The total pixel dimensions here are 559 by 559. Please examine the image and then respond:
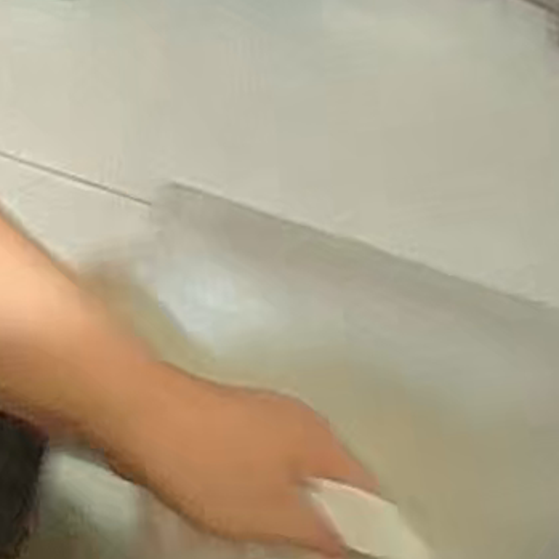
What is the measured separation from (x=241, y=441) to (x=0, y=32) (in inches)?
48.21

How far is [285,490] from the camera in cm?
41.6

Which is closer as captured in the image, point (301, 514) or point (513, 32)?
point (301, 514)

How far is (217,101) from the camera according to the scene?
5.082ft

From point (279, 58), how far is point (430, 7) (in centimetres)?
23.4

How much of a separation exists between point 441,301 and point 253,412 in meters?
0.191

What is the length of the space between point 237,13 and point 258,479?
3.826ft

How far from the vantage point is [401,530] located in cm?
42.8

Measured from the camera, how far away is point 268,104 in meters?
1.543

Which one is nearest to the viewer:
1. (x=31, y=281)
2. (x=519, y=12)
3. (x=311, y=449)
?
(x=31, y=281)

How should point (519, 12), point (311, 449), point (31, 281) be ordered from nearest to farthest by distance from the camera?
point (31, 281) < point (311, 449) < point (519, 12)

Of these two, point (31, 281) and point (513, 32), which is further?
point (513, 32)

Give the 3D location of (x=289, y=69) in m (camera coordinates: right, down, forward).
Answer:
(0.014, -0.319, 1.509)

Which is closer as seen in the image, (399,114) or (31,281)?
(31,281)

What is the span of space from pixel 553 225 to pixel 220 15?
0.580 metres

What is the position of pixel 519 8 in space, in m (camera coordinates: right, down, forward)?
(0.330, -0.374, 1.390)

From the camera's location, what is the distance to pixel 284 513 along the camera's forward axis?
0.414 meters

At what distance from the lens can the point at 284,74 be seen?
151.3 cm

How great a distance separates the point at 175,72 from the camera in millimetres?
1531

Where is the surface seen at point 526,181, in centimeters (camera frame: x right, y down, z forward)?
(36.0, -14.5, 149.5)

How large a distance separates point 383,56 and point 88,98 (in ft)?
1.511

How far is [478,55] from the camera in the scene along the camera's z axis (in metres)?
1.447

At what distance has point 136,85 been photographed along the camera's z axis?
154.0 centimetres
